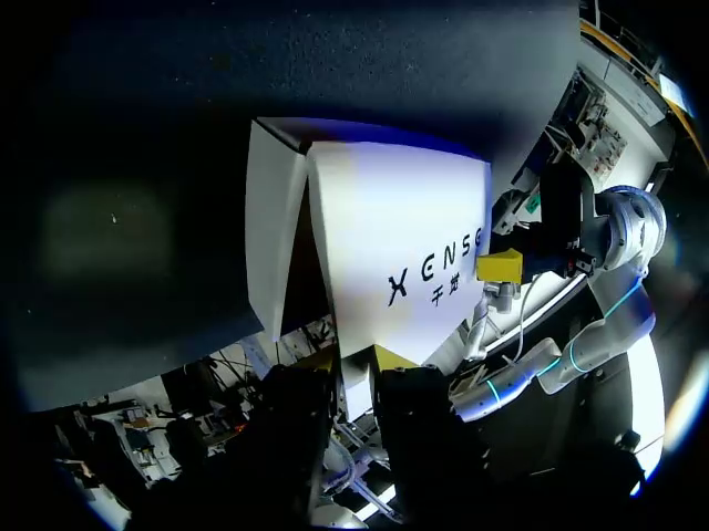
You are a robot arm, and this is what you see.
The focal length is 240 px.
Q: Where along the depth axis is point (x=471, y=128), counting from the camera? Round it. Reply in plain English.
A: Relative to the camera, point (x=471, y=128) sits at a depth of 19 cm.
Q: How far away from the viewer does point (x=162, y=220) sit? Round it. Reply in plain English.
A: Looking through the camera, point (x=162, y=220) is about 8 cm away.
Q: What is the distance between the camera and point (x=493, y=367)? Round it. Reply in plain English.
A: Point (x=493, y=367) sits 435 cm from the camera.
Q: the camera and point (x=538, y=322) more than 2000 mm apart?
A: yep
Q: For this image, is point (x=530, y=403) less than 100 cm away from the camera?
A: nope
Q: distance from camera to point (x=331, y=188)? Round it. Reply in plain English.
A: Point (x=331, y=188) appears at a camera distance of 8 cm.
